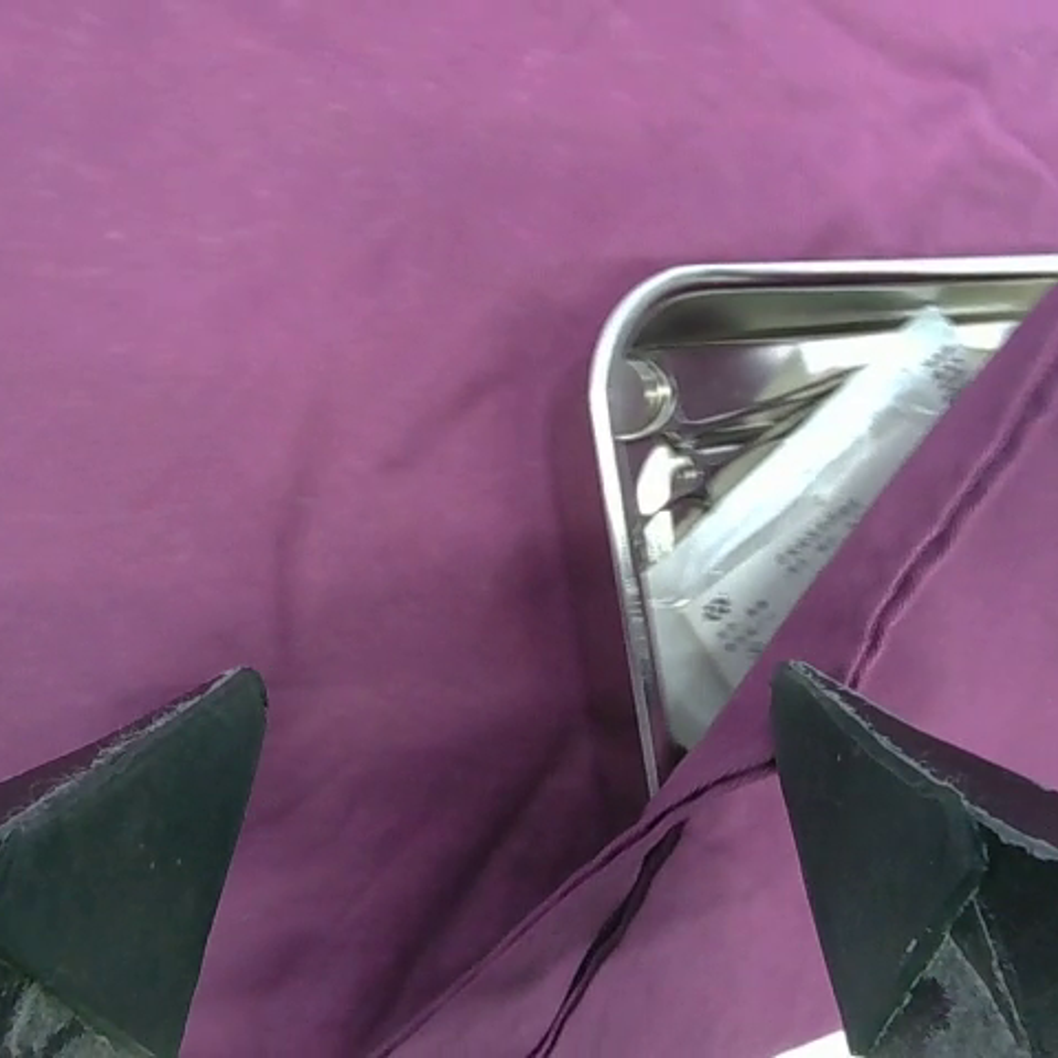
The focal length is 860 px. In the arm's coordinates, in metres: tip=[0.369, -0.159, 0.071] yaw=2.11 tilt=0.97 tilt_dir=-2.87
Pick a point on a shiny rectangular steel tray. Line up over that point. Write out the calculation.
Shiny rectangular steel tray: pixel (699, 336)
Spot straight below the gripper: (441, 658)
Gap right in the picture ≈ 0.069 m
Gap up in the picture ≈ 0.084 m
Picture right, in the arm's axes = (cos(yaw), sin(yaw)) = (cos(2.11), sin(2.11)) = (-0.513, 0.858)
Picture up, in the arm's axes = (-sin(yaw), cos(yaw)) = (-0.858, -0.513)
Move = gap right × picture right + gap up × picture up = 0.069 × (-0.513, 0.858) + 0.084 × (-0.858, -0.513) = (-0.107, 0.016) m
New position = tip + move = (0.369, -0.159) + (-0.107, 0.016) = (0.262, -0.143) m
Length of the move = √((-0.107)² + 0.016²) = 0.108 m
Lined up to begin with (within 0.02 m)? 0.108 ≥ 0.02, so no
